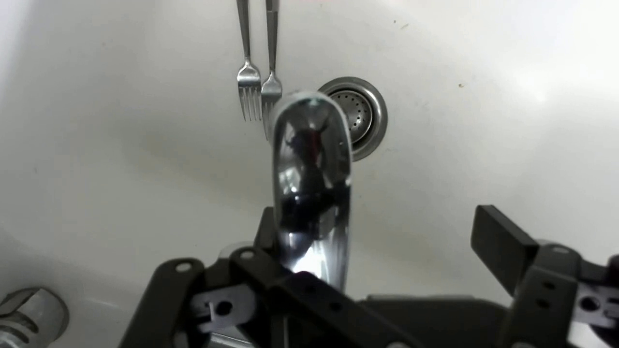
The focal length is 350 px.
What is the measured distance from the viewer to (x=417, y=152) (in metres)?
0.50

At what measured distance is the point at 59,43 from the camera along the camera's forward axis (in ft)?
0.87

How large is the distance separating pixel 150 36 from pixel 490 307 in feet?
1.38

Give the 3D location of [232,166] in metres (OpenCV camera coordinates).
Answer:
(-0.102, -0.011, 0.456)

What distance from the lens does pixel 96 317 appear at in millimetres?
269

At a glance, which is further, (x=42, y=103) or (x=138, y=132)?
(x=138, y=132)

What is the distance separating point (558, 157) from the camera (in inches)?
20.43

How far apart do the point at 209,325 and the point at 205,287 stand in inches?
0.57

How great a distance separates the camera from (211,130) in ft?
1.44

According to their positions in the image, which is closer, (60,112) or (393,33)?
(60,112)

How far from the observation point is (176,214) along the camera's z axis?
1.479 ft

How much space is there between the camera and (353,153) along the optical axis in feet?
1.62

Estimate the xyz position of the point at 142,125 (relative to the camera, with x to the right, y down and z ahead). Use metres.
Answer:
(-0.199, -0.059, 0.417)

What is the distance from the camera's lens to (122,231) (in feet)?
1.43

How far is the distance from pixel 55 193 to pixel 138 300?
125 millimetres

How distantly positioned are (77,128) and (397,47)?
37.8cm

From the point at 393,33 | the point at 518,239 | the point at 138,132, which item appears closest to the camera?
the point at 518,239
